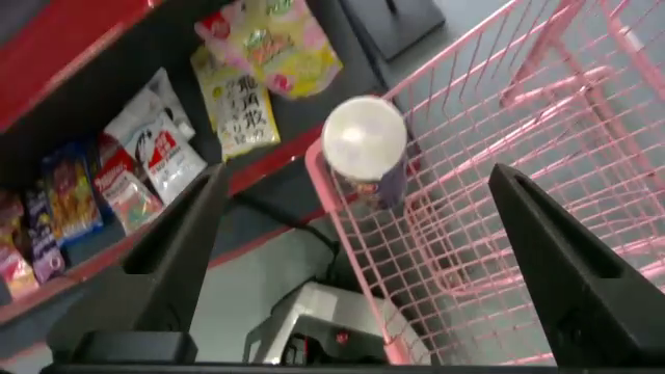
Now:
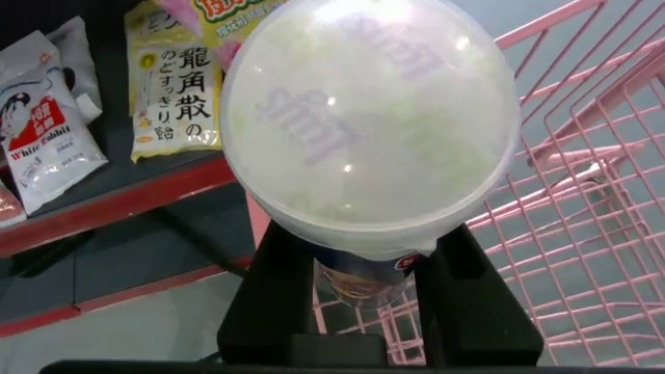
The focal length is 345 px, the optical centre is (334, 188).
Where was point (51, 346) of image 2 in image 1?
hidden
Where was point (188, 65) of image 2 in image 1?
[244, 89]
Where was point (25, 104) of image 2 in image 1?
[150, 137]
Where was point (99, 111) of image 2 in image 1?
[193, 132]
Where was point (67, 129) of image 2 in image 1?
[178, 148]
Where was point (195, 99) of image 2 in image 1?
[255, 112]
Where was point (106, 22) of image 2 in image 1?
[179, 67]
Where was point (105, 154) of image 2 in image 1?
[204, 159]
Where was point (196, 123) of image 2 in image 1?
[259, 128]
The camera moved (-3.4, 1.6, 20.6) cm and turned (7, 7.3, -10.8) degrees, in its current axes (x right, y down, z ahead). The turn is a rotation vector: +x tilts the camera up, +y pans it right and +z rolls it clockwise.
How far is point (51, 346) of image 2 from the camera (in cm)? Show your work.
In image 1: hidden, so can't triangulate
Depth ≈ 96.0 cm
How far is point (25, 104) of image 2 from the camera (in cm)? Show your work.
In image 1: (150, 137)
Lens distortion: small
Corrected for the turn = (150, 137) rotated by (-7, -7.3, 10.8) degrees = (103, 137)
Shift in x = 103 - 25 = 78 px
Pixels from centre = 103 - 334 = -231 px
Depth = (focal length · move right - pixels from centre · move ahead) / shift = (345 · (-3.4) - (-231) · 20.6) / 78 = (-1173 - (-4758.6)) / 78 = 3585.6 / 78 = 46.0 cm
